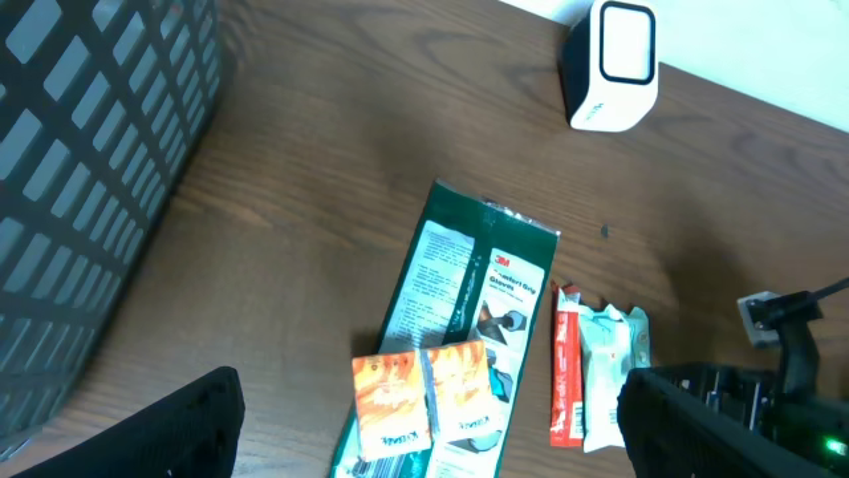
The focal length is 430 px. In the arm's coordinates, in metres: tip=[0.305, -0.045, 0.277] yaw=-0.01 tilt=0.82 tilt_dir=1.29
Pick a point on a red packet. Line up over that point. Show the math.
Red packet: at (567, 404)
Where the gripper would land: (327, 384)
Offset right in the image ~ 0.218 m
Offset up in the image ~ -0.015 m
Image right, in the arm's axes = (cos(yaw), sin(yaw)) = (cos(-0.01), sin(-0.01)) = (1.000, -0.010)
Image up, in the arm's axes = (-sin(yaw), cos(yaw)) = (0.010, 1.000)
Move = offset right * image right + offset up * image up = 0.218 * (1.000, -0.010) + (-0.015) * (0.010, 1.000) = (0.218, -0.017) m
Goal = tip + move = (0.305, -0.045) + (0.218, -0.017) = (0.523, -0.062) m
Distance to move = sqrt(0.218**2 + (-0.017)**2) = 0.219 m
Lined up to begin with (within 0.02 m)? 0.219 >= 0.02, so no
